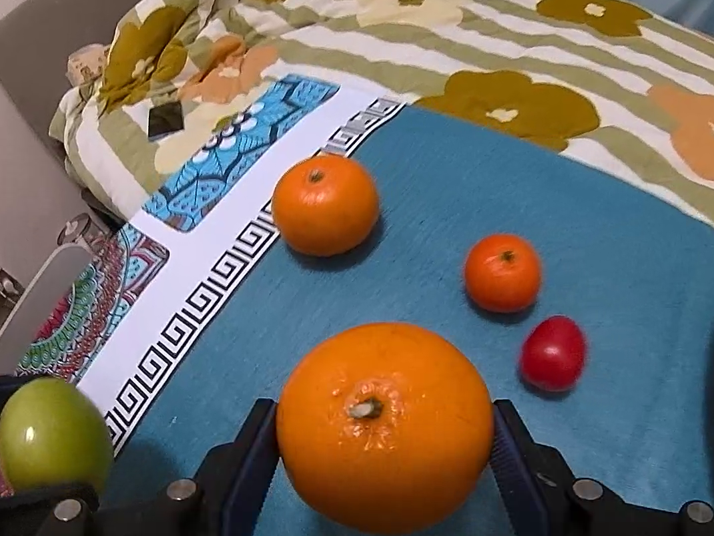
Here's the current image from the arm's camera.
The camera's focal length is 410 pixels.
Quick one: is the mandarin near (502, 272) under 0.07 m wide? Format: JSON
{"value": true}
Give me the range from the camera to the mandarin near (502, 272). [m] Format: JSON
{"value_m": 0.178}
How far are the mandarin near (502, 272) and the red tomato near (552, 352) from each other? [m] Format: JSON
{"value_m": 0.042}
